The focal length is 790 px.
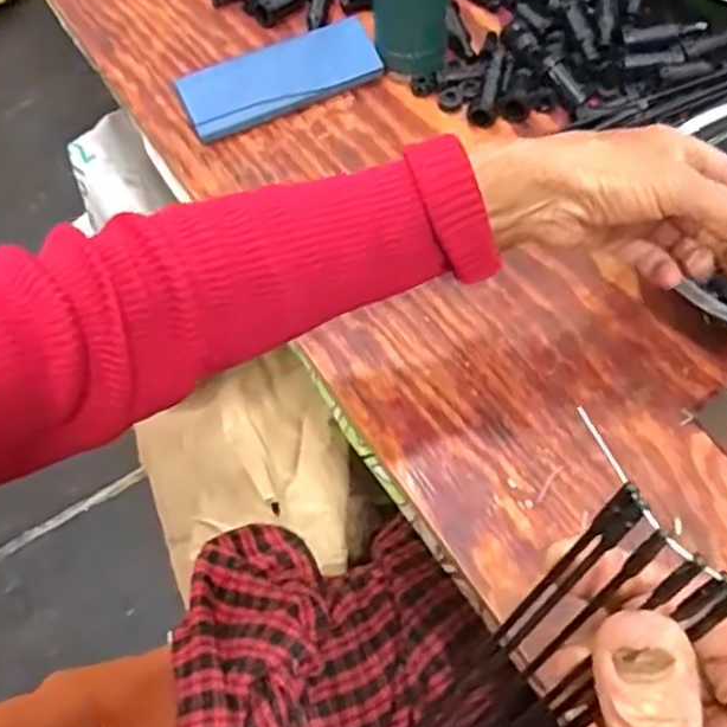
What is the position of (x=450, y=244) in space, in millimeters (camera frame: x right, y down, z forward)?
(43, -59, 382)

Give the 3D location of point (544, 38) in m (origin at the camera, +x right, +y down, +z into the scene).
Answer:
(0.150, -0.272, 0.634)

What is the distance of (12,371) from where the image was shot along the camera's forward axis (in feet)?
1.01

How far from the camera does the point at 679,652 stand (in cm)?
19.9

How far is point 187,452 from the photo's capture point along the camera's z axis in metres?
1.06

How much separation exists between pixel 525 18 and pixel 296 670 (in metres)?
0.53

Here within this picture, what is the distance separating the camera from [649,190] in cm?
37.5

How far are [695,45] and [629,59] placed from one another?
0.167ft

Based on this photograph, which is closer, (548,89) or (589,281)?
(589,281)

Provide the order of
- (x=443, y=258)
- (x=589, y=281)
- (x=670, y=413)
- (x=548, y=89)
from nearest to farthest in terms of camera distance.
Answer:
1. (x=443, y=258)
2. (x=670, y=413)
3. (x=589, y=281)
4. (x=548, y=89)

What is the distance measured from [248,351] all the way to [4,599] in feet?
3.37

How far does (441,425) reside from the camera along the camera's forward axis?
48.8 cm

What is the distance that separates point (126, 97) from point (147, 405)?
39.4 cm

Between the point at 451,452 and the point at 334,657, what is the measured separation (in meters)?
0.20

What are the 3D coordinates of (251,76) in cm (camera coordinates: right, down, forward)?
(-9.0, -23.3, 62.0)

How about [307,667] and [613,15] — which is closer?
[307,667]

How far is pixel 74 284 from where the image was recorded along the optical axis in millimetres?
340

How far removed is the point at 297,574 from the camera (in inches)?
23.79

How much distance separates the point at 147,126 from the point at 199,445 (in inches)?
18.83

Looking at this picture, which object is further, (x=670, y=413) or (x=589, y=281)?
(x=589, y=281)

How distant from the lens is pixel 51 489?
4.261 feet

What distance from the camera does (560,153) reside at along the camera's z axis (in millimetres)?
376

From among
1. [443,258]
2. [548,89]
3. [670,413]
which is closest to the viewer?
[443,258]
